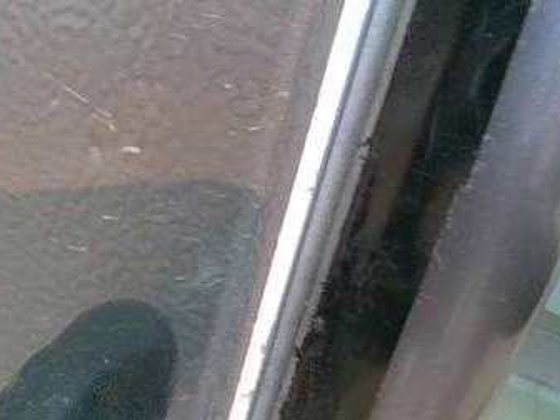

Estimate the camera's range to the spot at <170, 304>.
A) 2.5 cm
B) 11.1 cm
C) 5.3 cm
B
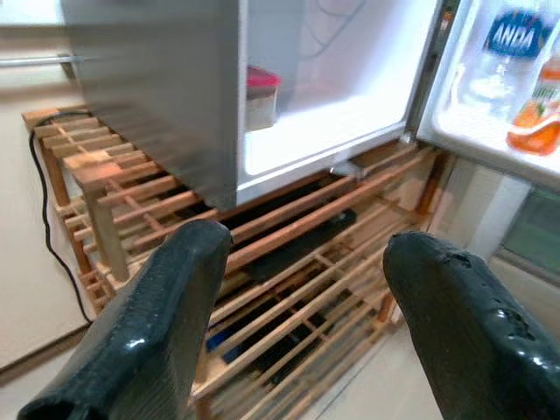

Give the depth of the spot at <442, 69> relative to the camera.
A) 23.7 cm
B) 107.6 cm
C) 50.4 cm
C
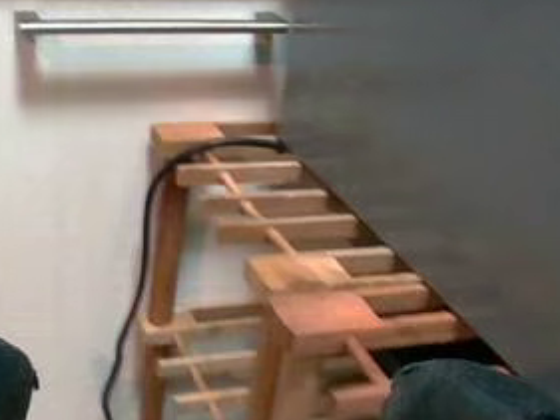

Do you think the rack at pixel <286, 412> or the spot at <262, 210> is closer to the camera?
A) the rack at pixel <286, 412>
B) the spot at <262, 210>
A
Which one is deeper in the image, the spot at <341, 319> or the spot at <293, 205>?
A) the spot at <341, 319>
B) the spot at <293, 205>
B
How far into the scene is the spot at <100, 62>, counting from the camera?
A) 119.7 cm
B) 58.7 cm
B
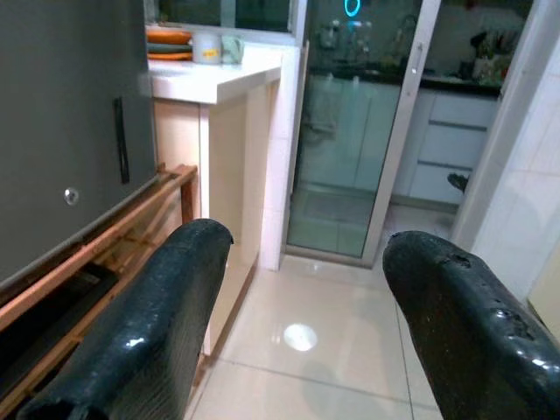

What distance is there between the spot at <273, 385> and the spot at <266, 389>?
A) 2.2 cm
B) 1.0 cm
A
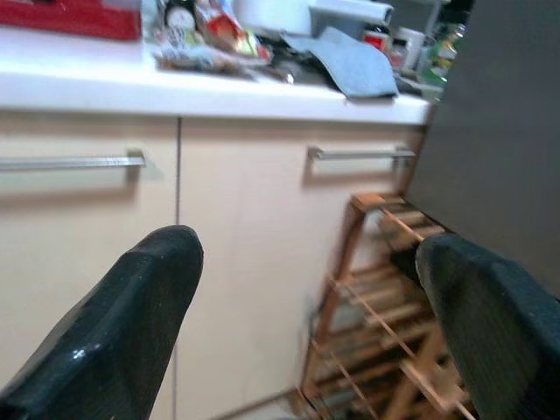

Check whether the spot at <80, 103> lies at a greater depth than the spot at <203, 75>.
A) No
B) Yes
A
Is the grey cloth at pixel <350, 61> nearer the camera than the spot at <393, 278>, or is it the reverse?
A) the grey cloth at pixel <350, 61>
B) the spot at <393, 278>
A
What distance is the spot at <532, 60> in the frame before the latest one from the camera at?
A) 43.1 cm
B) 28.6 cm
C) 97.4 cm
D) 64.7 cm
C
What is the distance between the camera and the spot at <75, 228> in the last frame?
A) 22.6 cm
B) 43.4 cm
B
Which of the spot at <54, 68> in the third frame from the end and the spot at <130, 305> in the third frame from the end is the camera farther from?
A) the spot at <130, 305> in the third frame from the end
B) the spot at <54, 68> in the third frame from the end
A
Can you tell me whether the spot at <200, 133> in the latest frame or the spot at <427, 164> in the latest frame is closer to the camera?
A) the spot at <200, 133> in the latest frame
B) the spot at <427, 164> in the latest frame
A
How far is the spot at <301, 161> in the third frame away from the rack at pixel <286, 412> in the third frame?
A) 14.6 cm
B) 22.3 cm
B
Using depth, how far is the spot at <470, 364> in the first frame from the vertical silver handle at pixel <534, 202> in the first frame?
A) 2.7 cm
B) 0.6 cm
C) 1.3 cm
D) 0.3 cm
A
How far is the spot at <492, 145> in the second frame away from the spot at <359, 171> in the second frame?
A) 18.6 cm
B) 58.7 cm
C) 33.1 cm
A
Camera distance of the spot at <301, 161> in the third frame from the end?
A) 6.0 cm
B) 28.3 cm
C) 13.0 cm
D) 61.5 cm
D
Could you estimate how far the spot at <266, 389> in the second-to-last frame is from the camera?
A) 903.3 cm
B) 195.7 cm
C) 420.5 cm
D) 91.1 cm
D
